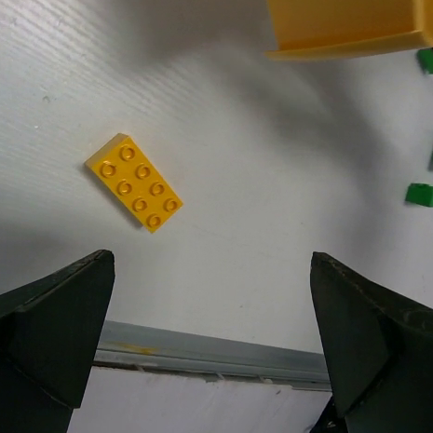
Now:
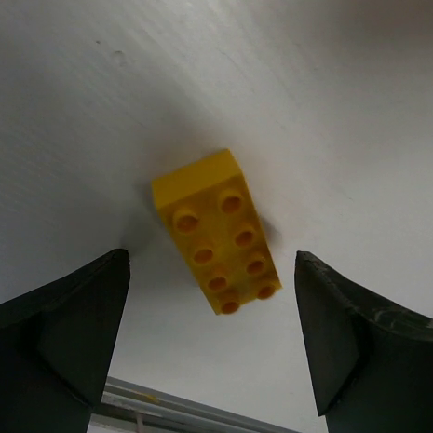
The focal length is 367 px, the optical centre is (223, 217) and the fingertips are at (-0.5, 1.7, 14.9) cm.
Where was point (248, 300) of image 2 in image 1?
[164, 213]
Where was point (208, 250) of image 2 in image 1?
[127, 184]
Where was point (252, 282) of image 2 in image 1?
[162, 200]
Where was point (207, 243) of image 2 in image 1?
[125, 180]
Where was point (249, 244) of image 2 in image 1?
[149, 176]
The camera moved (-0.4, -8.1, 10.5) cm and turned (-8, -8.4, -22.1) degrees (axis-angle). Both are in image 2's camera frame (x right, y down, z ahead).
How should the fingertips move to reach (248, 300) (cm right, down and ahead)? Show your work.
In image 1: (164, 213)
Lens distortion: small
Without the rotation = (164, 213) rotated by (8, 8.4, 22.1) degrees = (232, 151)
Disparity in y = 151 - 300 = -149 px
Pixels from centre = 151 - 217 = -66 px
Depth = (focal length · move down - pixels from centre · move ahead) / disparity = (367 · (-8.1) - (-66) · 10.5) / (-149) = (-2972.7 - (-693)) / (-149) = -2279.7 / (-149) = 15.3 cm
Right of the camera = (x - centre x) · depth / focal length = (248 - 223) · 15.3 / 367 = 1.0 cm
Down from the camera = (y - centre y) · depth / focal length = (300 - 217) · 15.3 / 367 = 3.5 cm
Offset = (right, down, depth) - fingertips = (1.0, 3.5, 15.3) - (-0.5, 1.7, 14.9) = (1.5, 1.8, 0.4) cm
Is that point where the fingertips would close? maybe
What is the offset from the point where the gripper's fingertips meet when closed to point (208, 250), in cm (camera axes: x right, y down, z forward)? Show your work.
In image 1: (127, 184)
Lens distortion: small
Without the rotation = (127, 184) rotated by (8, 8.4, 22.1) degrees = (209, 110)
Disparity in y = 110 - 250 = -140 px
Pixels from centre = 110 - 217 = -107 px
Depth = (focal length · move down - pixels from centre · move ahead) / disparity = (367 · (-8.1) - (-107) · 10.5) / (-140) = (-2972.7 - (-1123.5)) / (-140) = -1849.2 / (-140) = 13.2 cm
Right of the camera = (x - centre x) · depth / focal length = (208 - 223) · 13.2 / 367 = -0.5 cm
Down from the camera = (y - centre y) · depth / focal length = (250 - 217) · 13.2 / 367 = 1.2 cm
Offset = (right, down, depth) - fingertips = (-0.5, 1.2, 13.2) - (-0.5, 1.7, 14.9) = (0.0, -0.5, -1.7) cm
Is that point where the fingertips would close? maybe
